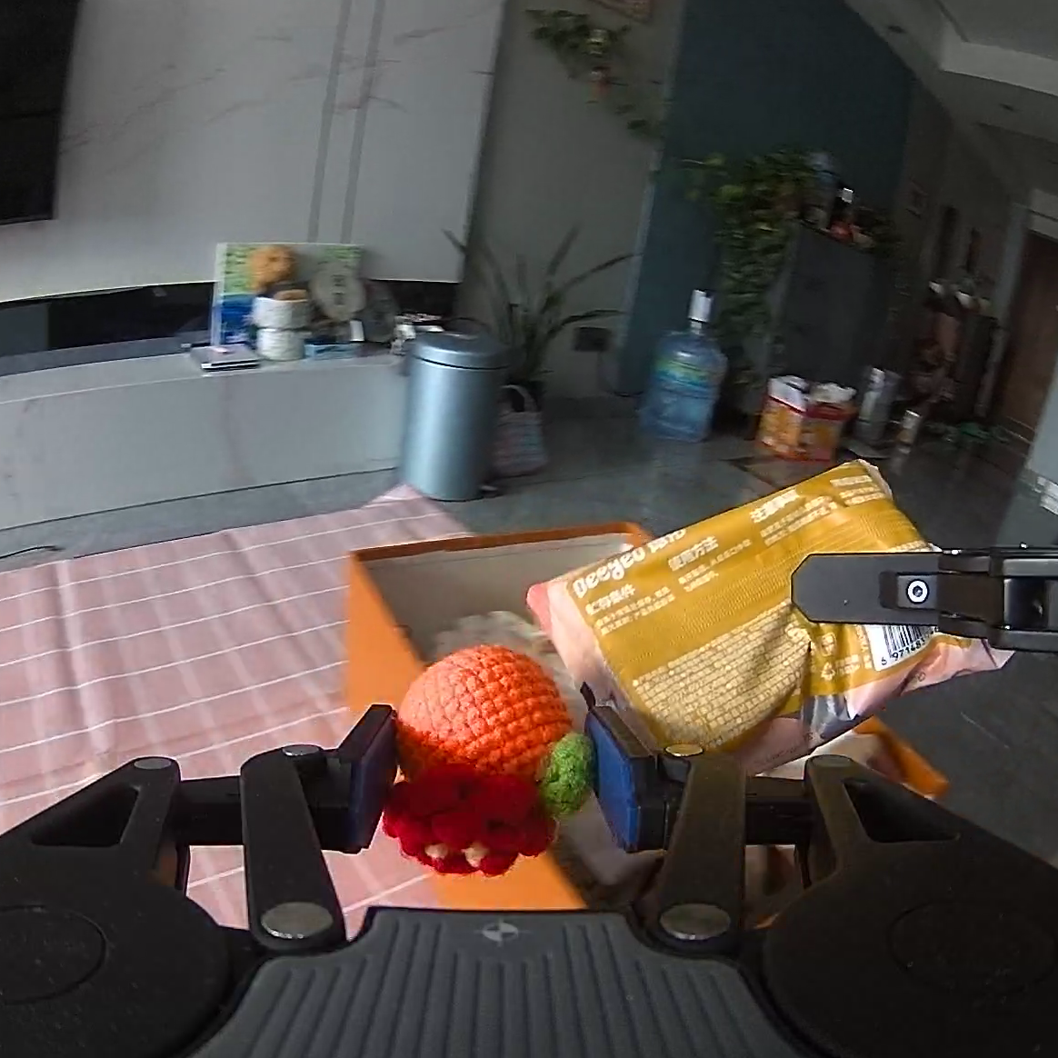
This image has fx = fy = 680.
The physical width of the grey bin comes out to 219 millimetres.
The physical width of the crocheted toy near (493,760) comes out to 37 millimetres.
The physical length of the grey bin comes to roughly 421 millimetres.
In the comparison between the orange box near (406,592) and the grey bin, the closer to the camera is the orange box.
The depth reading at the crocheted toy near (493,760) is 122 millimetres.
